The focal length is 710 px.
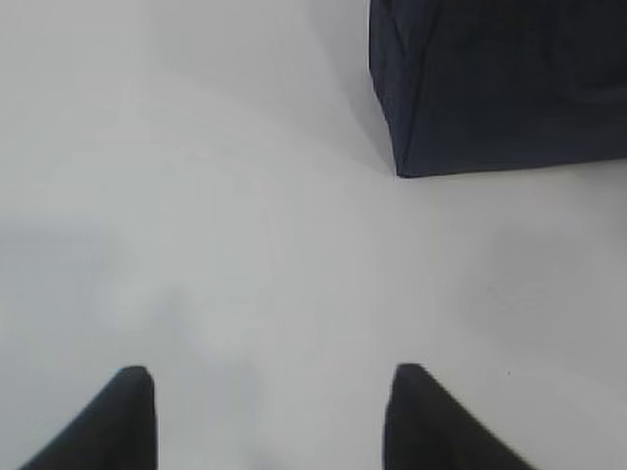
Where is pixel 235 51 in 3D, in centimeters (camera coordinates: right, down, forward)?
(-5.0, -11.8, 45.1)

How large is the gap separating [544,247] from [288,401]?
15.1 centimetres

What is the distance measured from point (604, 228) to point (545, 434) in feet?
0.40

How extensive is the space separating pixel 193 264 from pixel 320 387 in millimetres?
89

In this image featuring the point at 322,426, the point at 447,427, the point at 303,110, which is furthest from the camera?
the point at 303,110

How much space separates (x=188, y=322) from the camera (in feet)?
1.07

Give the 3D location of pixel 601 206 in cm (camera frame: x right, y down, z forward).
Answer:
(14.7, -1.4, 37.9)

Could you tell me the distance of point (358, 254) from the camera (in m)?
0.35

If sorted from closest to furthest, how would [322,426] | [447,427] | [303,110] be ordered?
[447,427]
[322,426]
[303,110]

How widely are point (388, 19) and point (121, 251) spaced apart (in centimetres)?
17.0

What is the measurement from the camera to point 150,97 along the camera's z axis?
42.1 cm

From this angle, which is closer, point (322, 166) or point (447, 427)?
point (447, 427)

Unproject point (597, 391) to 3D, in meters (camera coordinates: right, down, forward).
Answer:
(0.120, 0.066, 0.315)

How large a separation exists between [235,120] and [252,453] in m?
0.20

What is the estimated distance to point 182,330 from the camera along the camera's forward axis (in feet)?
1.06

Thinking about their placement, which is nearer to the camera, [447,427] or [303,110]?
[447,427]

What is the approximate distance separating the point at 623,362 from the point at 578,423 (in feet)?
0.13

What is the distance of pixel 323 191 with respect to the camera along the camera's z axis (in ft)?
1.25

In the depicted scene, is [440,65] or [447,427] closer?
[447,427]

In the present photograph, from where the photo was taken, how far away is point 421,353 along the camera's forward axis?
1.057 feet

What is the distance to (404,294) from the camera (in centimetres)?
34.1

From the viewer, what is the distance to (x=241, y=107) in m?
0.42

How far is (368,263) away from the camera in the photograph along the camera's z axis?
1.154 ft
